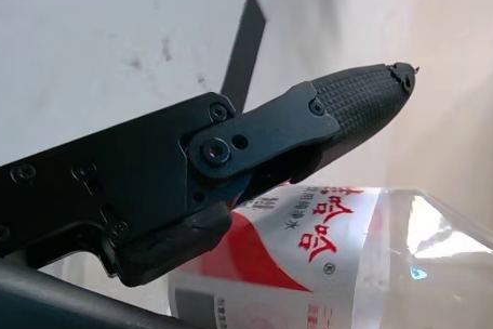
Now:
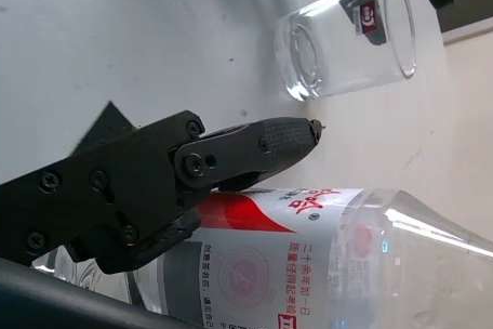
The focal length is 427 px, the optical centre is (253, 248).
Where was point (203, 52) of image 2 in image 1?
out of view
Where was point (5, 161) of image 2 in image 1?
[219, 26]
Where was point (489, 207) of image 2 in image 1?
[447, 50]
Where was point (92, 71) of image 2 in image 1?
out of view
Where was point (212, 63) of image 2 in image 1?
out of view
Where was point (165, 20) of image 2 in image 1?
out of view
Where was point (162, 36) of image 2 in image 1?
out of view
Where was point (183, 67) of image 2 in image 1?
out of view
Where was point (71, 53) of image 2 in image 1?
out of view
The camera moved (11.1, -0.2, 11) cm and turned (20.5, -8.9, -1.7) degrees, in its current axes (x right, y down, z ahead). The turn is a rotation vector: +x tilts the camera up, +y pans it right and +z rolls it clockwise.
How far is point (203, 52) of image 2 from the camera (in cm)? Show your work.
Same point in image 1: out of view, so can't triangulate
Depth by eye ≈ 23.4 cm
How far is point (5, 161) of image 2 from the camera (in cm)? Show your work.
Same point in image 1: (219, 26)
Lens distortion: small
Corrected for the turn = (219, 26) rotated by (-20.5, 8.9, 1.7) degrees = (290, 196)
Parallax in x = 290 - 5 = 285 px
Pixels from centre = 290 - 253 = 37 px
Depth = (focal length · move right - pixels from centre · move ahead) / parallax = (427 · 11.1 - 37 · 11) / 285 = (4739.7 - 407) / 285 = 4332.7 / 285 = 15.2 cm
